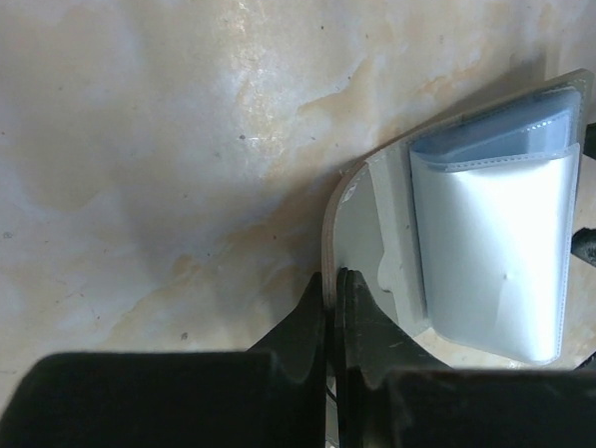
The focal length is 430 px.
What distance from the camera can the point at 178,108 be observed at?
110 mm

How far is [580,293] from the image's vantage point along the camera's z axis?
1.005ft

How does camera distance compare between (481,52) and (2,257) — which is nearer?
(2,257)

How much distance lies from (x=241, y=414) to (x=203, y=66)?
0.313 ft

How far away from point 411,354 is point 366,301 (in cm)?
3.5

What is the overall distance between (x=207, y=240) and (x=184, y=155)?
0.03 metres

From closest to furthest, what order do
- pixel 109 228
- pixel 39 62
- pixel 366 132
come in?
pixel 39 62 < pixel 109 228 < pixel 366 132

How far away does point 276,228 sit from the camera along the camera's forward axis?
0.14 m

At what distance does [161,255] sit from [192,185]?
0.071ft

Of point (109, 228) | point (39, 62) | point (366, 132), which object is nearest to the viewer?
point (39, 62)

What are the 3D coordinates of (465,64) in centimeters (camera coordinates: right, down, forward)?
(6.1, -5.8, 15.2)

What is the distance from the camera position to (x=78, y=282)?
116 mm

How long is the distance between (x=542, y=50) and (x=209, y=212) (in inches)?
5.96

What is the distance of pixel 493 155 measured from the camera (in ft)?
0.45

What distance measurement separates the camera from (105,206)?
112 mm

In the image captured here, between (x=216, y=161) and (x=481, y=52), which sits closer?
(x=216, y=161)

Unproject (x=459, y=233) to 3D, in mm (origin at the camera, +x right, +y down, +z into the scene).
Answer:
(59, 3, 151)

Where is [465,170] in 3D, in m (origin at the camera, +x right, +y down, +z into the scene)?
(0.056, -0.018, 0.138)

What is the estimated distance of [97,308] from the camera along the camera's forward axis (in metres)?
0.12

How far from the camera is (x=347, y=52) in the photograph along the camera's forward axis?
0.13 m

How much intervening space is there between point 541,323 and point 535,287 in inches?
0.76

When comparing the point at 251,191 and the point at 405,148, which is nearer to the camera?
the point at 251,191

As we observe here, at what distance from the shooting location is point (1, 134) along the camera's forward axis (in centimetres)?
9.6
